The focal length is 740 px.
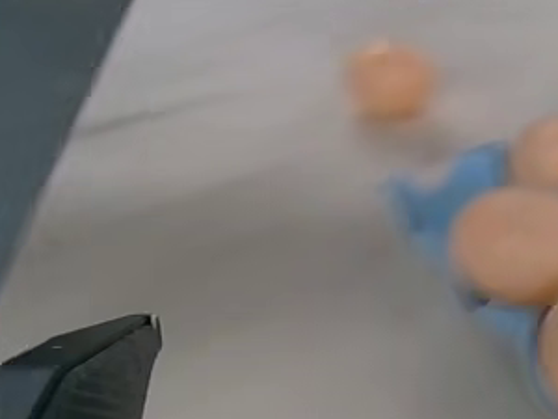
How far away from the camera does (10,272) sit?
0.322 m

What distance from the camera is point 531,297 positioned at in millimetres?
236

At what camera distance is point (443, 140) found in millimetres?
371

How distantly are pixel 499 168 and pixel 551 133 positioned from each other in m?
0.025

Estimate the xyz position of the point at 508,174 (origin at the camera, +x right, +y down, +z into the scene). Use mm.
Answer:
(94, -15, 295)

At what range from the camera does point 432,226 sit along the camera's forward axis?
0.288m

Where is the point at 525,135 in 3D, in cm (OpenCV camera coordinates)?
(10.1, -3.1, 29.4)

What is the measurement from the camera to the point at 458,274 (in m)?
0.251

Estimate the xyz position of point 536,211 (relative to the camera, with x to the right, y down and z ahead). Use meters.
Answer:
(0.087, 0.000, 0.240)

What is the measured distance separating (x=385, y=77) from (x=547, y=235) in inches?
6.43

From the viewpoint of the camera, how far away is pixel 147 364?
100 millimetres

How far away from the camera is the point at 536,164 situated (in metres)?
0.284

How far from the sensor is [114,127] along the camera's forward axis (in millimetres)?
418

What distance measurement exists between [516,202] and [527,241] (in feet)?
0.051

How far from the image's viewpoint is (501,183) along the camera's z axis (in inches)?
11.67
